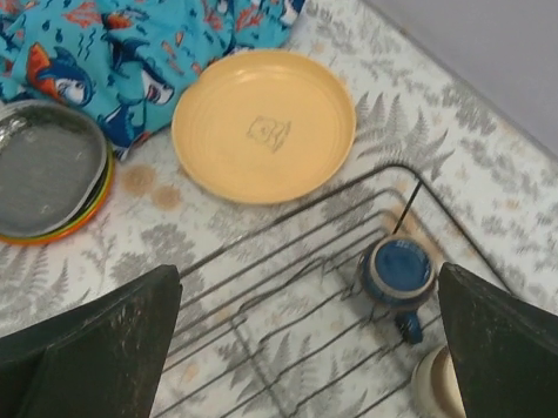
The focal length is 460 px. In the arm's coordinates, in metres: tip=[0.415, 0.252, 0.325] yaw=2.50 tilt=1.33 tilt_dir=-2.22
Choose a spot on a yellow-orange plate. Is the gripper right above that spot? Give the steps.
Yellow-orange plate: pixel (263, 126)
Where the gripper would land: (303, 383)
Error right in the picture ~ -0.050 m
Error up in the picture ~ 0.274 m
Picture right, in the arm's axes = (cos(yaw), sin(yaw)) = (cos(2.50), sin(2.50)) = (-0.801, 0.598)
Picture up, in the arm's axes = (-sin(yaw), cos(yaw)) = (-0.598, -0.801)
Move = error right * picture right + error up * picture up = -0.050 * (-0.801, 0.598) + 0.274 * (-0.598, -0.801) = (-0.124, -0.249) m
Goal = tip + move = (0.415, 0.252) + (-0.124, -0.249) = (0.291, 0.003) m
Length of the move = sqrt((-0.124)**2 + (-0.249)**2) = 0.278 m
Lined up (within 0.02 m)? 0.278 >= 0.02, so no
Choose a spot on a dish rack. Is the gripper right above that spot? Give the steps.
Dish rack: pixel (284, 393)
Where the gripper would land: (303, 383)
Error right in the picture ~ -0.016 m
Error up in the picture ~ -0.010 m
Picture right, in the arm's axes = (cos(yaw), sin(yaw)) = (cos(2.50), sin(2.50)) = (-0.801, 0.598)
Picture up, in the arm's axes = (-sin(yaw), cos(yaw)) = (-0.598, -0.801)
Move = error right * picture right + error up * picture up = -0.016 * (-0.801, 0.598) + (-0.010) * (-0.598, -0.801) = (0.019, -0.002) m
Goal = tip + move = (0.415, 0.252) + (0.019, -0.002) = (0.434, 0.250) m
Length of the move = sqrt(0.019**2 + (-0.002)**2) = 0.019 m
Lined up (within 0.02 m)? 0.019 < 0.02, so yes
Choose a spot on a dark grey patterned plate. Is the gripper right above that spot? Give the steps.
Dark grey patterned plate: pixel (28, 169)
Where the gripper would land: (303, 383)
Error right in the picture ~ -0.291 m
Error up in the picture ~ 0.204 m
Picture right, in the arm's axes = (cos(yaw), sin(yaw)) = (cos(2.50), sin(2.50)) = (-0.801, 0.598)
Picture up, in the arm's axes = (-sin(yaw), cos(yaw)) = (-0.598, -0.801)
Move = error right * picture right + error up * picture up = -0.291 * (-0.801, 0.598) + 0.204 * (-0.598, -0.801) = (0.111, -0.337) m
Goal = tip + move = (0.415, 0.252) + (0.111, -0.337) = (0.526, -0.085) m
Length of the move = sqrt(0.111**2 + (-0.337)**2) = 0.355 m
Lined up (within 0.02 m)? 0.355 >= 0.02, so no
